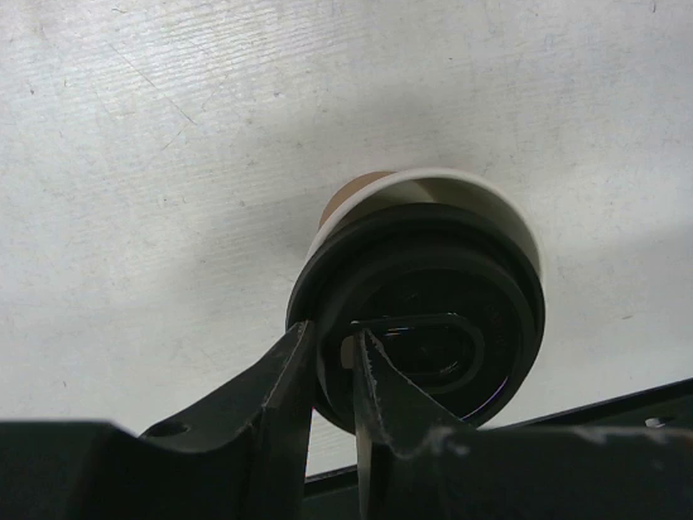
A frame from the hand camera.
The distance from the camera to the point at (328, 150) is 0.24 m.
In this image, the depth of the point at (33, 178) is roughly 0.23 m.
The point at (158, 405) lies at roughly 0.28 m from the camera.
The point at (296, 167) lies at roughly 0.25 m from the camera.
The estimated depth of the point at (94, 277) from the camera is 0.25 m.
